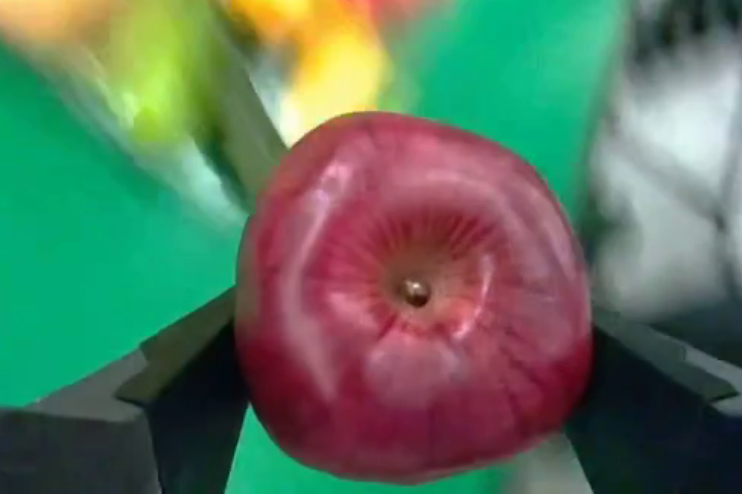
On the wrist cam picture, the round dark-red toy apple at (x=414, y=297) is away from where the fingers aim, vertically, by 19 mm up.
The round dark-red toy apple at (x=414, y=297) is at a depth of 76 mm.
